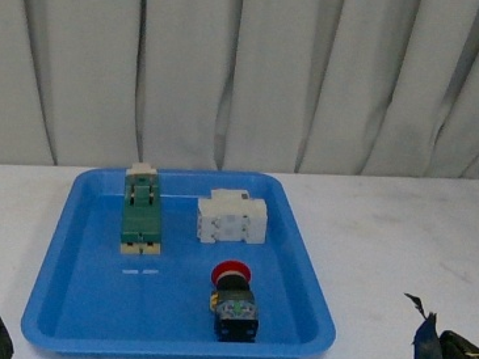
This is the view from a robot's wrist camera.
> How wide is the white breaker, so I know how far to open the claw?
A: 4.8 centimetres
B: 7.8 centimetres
B
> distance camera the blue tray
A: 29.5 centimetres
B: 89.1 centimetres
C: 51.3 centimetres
C
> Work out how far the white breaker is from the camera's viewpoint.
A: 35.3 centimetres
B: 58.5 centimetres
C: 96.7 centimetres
B
